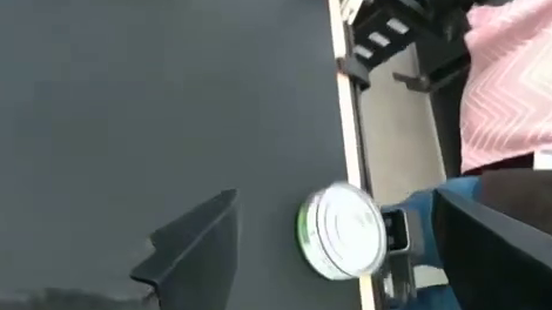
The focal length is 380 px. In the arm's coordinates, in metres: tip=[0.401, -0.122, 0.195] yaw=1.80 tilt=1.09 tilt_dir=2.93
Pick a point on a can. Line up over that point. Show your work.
Can: pixel (341, 235)
Spot straight below the gripper: (122, 309)
Offset right in the picture: about 0.157 m
Offset up in the picture: about 0.073 m
Picture right, in the arm's axes = (cos(yaw), sin(yaw)) = (cos(1.80), sin(1.80)) = (-0.227, 0.974)
Picture up, in the arm's axes = (-sin(yaw), cos(yaw)) = (-0.974, -0.227)
Move = offset right * picture right + offset up * picture up = 0.157 * (-0.227, 0.974) + 0.073 * (-0.974, -0.227) = (-0.107, 0.136) m
Target = tip + move = (0.401, -0.122) + (-0.107, 0.136) = (0.294, 0.014) m
Length of the move = sqrt((-0.107)^2 + 0.136^2) = 0.173 m
Lined up before moving (within 0.02 m)? 0.173 >= 0.02, so no
